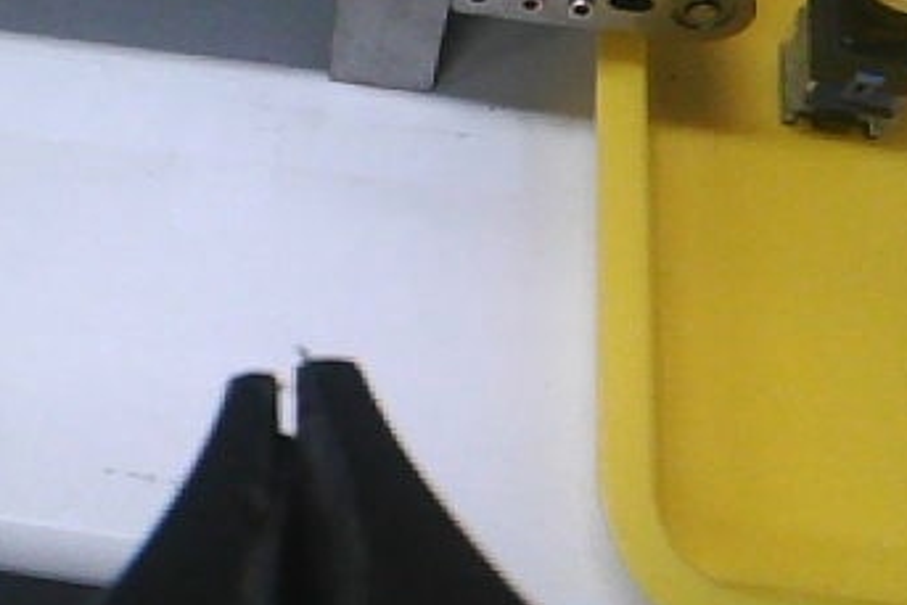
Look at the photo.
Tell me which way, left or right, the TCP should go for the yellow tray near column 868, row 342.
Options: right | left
right
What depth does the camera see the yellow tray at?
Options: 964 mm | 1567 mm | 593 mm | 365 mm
365 mm
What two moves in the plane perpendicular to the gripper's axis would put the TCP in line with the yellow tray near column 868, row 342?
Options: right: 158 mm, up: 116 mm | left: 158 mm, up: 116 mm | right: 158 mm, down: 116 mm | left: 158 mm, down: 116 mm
right: 158 mm, down: 116 mm
